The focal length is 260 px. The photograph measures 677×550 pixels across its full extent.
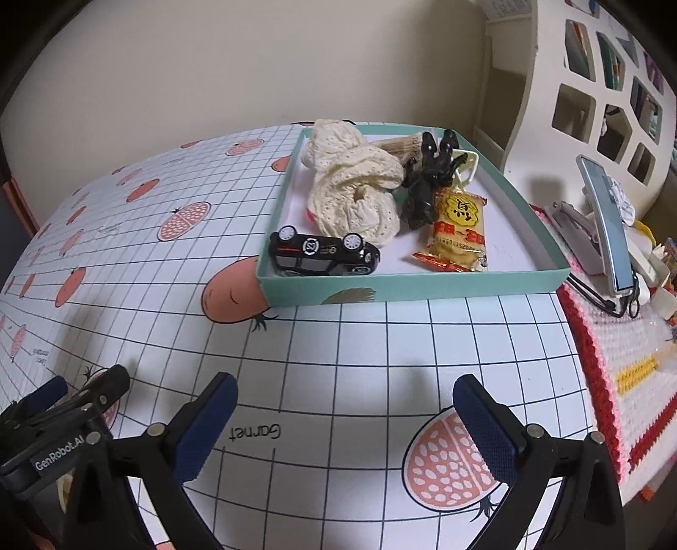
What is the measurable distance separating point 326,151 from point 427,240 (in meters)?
0.10

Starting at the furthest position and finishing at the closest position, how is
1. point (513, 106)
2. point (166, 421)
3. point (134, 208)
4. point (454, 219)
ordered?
point (513, 106) → point (134, 208) → point (454, 219) → point (166, 421)

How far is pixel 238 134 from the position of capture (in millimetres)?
428

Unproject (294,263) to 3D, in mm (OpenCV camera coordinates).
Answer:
(-31, -22, 161)

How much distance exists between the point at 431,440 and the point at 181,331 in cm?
17.6

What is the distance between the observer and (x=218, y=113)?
0.45 meters

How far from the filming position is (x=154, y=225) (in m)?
0.25

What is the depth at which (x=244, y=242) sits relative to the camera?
214mm

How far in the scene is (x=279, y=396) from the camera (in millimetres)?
135

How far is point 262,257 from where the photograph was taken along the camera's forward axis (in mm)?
157

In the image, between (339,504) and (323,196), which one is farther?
(323,196)

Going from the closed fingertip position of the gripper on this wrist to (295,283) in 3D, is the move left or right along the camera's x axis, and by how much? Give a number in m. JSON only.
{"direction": "left", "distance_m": 0.028}

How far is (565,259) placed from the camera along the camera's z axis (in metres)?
0.15

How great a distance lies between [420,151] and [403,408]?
0.22 m

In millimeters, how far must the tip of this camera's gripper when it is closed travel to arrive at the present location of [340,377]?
15

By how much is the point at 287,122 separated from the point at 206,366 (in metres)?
0.56

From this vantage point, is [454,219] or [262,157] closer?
[454,219]

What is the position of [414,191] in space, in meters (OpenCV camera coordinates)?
(0.053, -0.079, 0.176)

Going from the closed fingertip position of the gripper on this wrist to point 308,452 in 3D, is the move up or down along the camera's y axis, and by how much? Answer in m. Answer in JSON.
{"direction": "down", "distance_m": 0.042}

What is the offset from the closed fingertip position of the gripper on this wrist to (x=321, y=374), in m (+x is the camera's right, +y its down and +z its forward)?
(-0.014, 0.006, 0.014)

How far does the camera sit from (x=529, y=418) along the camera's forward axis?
0.12 metres

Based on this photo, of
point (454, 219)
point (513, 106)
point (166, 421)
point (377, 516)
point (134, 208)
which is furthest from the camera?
point (513, 106)

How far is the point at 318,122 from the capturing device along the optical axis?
7.25 inches

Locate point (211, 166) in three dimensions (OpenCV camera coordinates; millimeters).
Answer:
(-208, -210, 336)

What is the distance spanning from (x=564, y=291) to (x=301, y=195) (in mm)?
275
